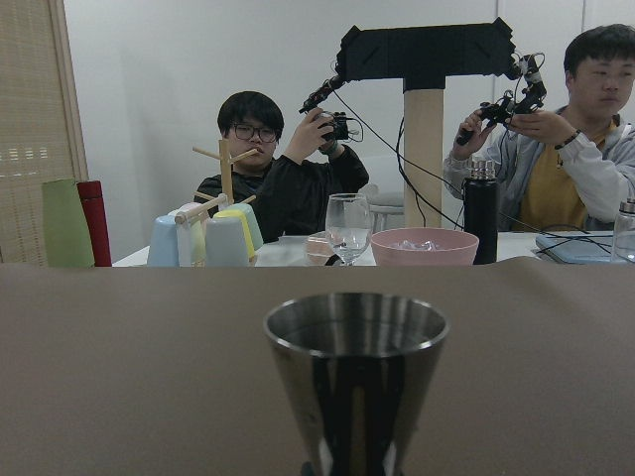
The camera's distance to the point at (270, 71) comes out to 242 cm.
Measured from the camera, the point at (201, 393) is 35 cm away.
The point at (442, 233) has a depth from the camera of 93 cm.
The depth of the point at (137, 422) is 32 cm.
